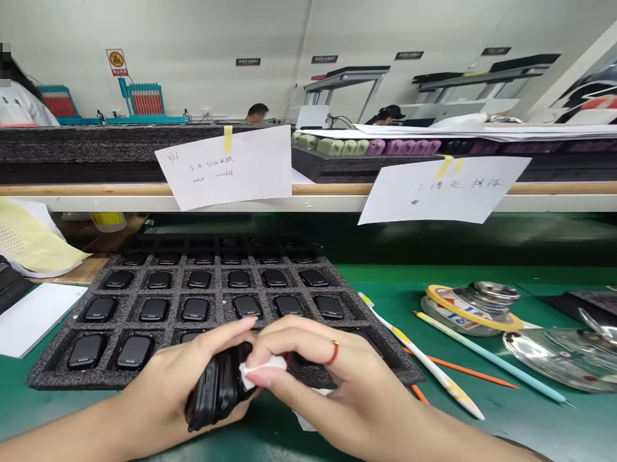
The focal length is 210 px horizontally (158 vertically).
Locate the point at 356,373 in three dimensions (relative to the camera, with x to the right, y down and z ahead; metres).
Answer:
(0.025, 0.111, 0.143)

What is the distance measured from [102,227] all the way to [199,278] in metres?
0.32

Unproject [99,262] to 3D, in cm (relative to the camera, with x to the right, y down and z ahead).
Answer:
(-40.4, 8.7, 29.4)

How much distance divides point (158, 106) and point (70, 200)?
9.468ft

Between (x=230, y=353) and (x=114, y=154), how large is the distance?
27.9 centimetres

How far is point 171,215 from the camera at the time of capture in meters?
0.58

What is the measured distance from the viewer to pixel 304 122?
2274mm

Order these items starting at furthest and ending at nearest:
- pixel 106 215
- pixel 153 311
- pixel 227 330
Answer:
pixel 106 215 > pixel 153 311 > pixel 227 330

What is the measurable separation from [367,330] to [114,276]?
16.03 inches

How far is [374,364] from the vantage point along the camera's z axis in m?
0.15

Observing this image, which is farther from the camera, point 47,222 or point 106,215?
point 106,215

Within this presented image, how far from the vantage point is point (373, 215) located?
331 mm

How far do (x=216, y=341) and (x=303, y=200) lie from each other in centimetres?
22.7

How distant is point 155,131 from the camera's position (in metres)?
0.17

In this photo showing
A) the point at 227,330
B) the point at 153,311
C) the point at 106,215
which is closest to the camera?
the point at 227,330

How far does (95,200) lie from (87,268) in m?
0.24

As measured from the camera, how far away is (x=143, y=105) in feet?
6.12

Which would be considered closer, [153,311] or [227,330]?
[227,330]

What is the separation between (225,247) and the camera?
42.2 centimetres

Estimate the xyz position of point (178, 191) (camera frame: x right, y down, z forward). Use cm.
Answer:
(-14.1, -6.3, 20.6)

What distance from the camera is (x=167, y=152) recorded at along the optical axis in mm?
172

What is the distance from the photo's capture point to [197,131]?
18.4cm
